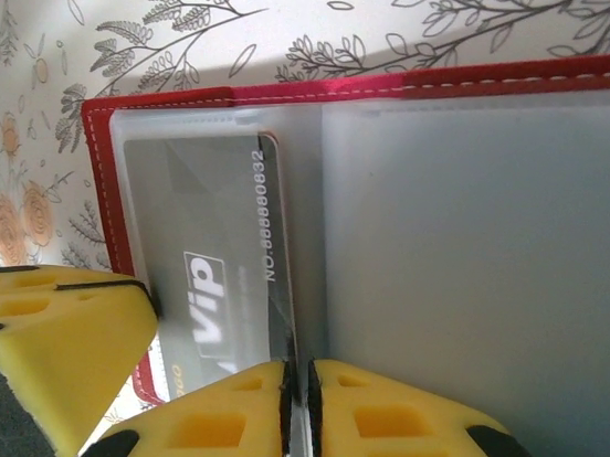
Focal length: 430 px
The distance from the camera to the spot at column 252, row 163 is 0.090 m.
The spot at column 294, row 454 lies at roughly 0.101 m from the camera.
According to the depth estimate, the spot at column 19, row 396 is 0.089 m from the camera.
